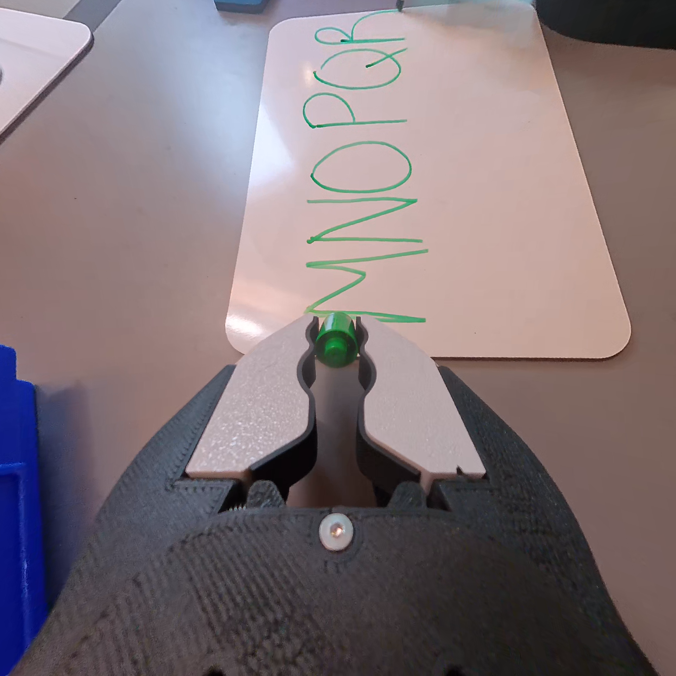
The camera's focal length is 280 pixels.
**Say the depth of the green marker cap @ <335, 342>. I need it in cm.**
11.3 centimetres

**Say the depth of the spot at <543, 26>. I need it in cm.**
23.8 centimetres

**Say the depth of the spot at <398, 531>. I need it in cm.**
5.0 centimetres

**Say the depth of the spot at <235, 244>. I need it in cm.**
19.3 centimetres

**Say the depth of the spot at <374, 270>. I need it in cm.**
17.9 centimetres

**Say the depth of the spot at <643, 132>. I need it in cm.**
19.7 centimetres

